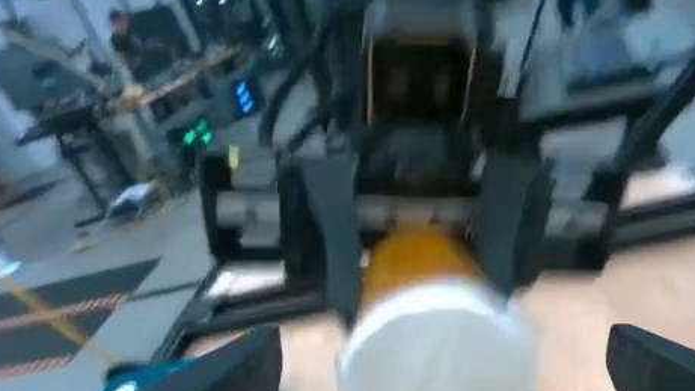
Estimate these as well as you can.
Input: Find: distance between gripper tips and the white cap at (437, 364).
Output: 4 millimetres
